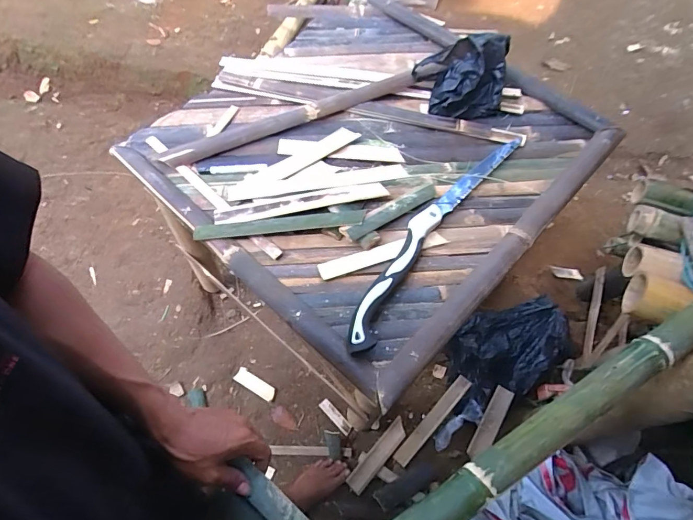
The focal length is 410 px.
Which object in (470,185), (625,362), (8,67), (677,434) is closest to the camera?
(625,362)

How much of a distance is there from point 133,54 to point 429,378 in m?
2.089

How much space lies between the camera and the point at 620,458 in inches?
43.68

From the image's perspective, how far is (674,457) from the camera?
1.033m

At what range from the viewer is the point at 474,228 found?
0.812 meters

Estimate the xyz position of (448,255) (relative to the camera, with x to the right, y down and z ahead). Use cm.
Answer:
(19.4, -0.8, 78.7)

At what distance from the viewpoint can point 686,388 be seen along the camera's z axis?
2.204ft

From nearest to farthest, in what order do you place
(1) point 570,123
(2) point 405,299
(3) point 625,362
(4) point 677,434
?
(3) point 625,362 → (2) point 405,299 → (1) point 570,123 → (4) point 677,434

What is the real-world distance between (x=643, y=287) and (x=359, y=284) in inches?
24.79

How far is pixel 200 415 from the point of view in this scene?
1.489ft

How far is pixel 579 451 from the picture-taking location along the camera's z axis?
110.0 cm

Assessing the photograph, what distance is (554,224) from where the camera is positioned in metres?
1.615

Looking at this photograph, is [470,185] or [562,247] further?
[562,247]

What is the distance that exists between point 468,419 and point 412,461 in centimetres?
20.2

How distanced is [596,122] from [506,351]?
0.675 meters

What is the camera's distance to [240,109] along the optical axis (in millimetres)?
959

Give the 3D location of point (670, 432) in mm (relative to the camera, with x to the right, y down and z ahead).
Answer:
(829, 442, 1054)

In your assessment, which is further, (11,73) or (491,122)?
(11,73)

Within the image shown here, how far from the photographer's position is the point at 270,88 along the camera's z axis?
0.971m

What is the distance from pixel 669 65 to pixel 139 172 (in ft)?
8.437

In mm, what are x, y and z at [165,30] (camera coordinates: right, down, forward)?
(-945, -1197, 2148)

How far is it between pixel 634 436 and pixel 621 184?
1.134 m

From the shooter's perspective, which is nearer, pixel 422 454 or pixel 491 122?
pixel 491 122
